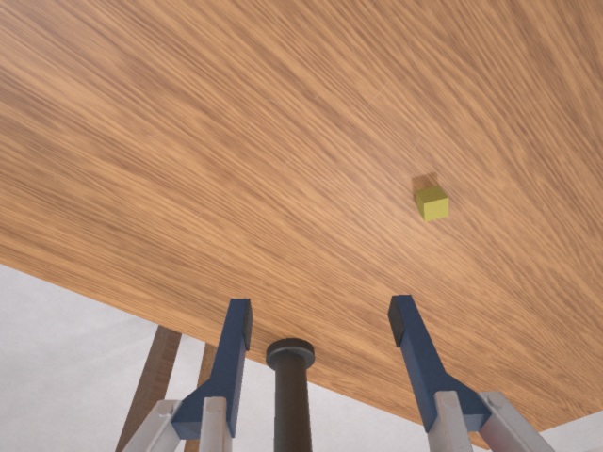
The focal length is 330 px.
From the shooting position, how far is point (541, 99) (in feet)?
1.117

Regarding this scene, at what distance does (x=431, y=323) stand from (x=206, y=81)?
51.7 cm

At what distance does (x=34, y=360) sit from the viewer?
1854mm

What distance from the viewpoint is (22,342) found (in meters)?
1.746

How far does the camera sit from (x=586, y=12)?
0.965 feet

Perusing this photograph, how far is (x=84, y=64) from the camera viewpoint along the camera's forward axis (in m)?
0.299

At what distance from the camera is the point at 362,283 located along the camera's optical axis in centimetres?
50.3

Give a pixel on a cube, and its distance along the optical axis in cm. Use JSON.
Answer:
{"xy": [432, 203], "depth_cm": 38.2}

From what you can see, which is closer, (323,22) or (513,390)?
(323,22)

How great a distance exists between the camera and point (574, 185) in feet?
1.343

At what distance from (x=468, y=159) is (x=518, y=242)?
175 mm

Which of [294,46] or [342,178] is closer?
[294,46]

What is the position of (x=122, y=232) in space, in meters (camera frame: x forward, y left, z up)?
(0.419, 0.230, -0.008)

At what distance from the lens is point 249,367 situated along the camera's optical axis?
2.020 meters

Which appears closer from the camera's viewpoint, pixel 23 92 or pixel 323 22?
pixel 323 22

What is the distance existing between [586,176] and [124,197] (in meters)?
0.561

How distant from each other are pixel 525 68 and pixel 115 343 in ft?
6.837

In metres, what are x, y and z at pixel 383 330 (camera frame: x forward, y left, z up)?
(0.582, -0.147, -0.185)
